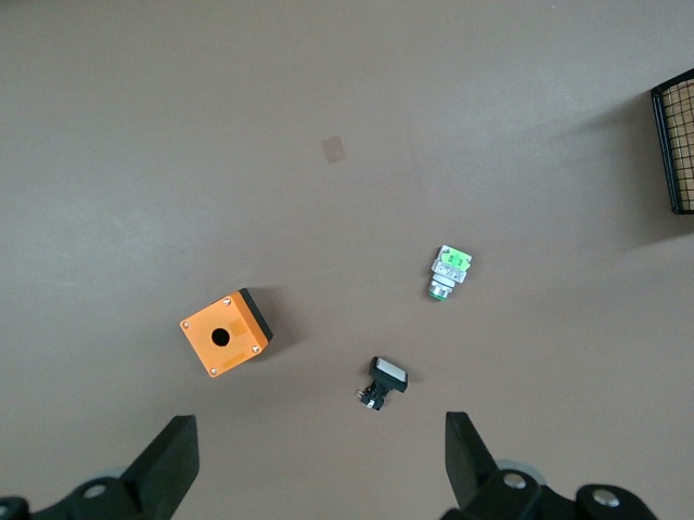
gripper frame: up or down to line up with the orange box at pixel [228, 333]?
down
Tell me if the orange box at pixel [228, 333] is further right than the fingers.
no
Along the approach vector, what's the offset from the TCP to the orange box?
33.0 centimetres
